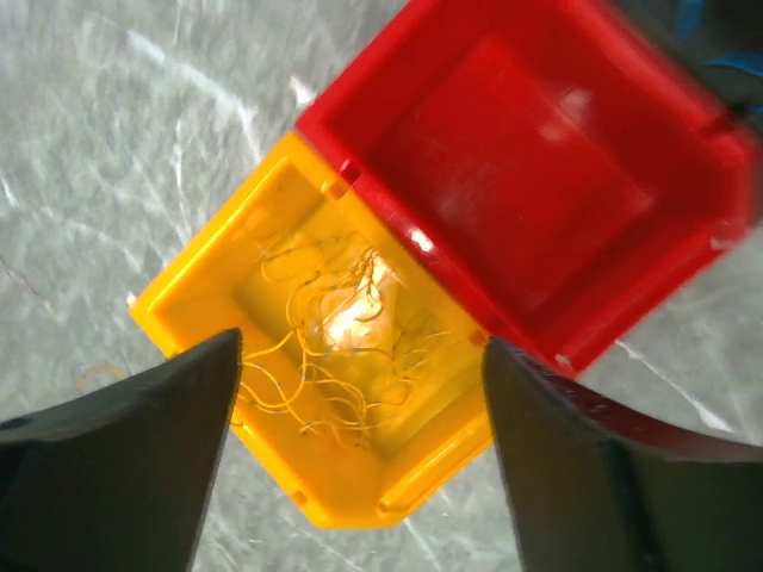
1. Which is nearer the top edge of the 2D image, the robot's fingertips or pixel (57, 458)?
the robot's fingertips
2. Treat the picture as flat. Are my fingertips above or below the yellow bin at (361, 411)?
above
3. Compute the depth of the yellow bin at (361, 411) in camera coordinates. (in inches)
11.3in
